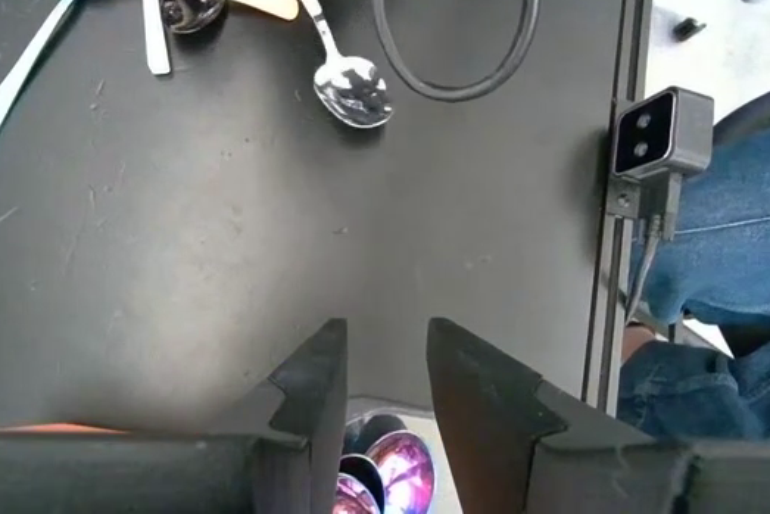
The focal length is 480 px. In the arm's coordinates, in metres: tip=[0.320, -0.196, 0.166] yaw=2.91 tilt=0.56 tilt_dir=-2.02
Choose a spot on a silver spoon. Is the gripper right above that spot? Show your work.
Silver spoon: at (352, 92)
Spot straight below the gripper: (322, 343)
Gap right in the picture ~ 0.016 m
Gap up in the picture ~ 0.149 m
Picture right, in the arm's axes = (cos(yaw), sin(yaw)) = (cos(2.91), sin(2.91)) = (-0.973, 0.230)
Picture up, in the arm's axes = (-sin(yaw), cos(yaw)) = (-0.230, -0.973)
Move = gap right * picture right + gap up * picture up = 0.016 * (-0.973, 0.230) + 0.149 * (-0.230, -0.973) = (-0.050, -0.141) m
Target = tip + move = (0.320, -0.196) + (-0.050, -0.141) = (0.270, -0.337) m
Length of the move = sqrt((-0.050)**2 + (-0.141)**2) = 0.150 m
Lined up (within 0.02 m)? 0.150 >= 0.02, so no
